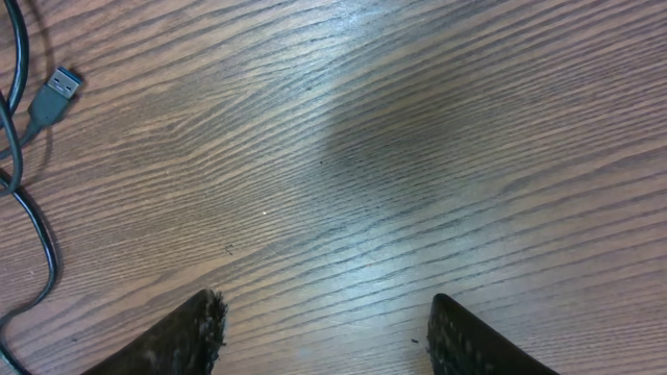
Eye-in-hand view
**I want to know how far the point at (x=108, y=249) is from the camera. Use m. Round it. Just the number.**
0.24

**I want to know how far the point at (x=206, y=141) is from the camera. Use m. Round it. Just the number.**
0.19

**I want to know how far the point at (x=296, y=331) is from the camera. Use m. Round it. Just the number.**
0.25

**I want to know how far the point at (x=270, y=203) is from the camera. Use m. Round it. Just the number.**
0.21

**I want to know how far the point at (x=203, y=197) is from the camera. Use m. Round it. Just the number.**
0.21

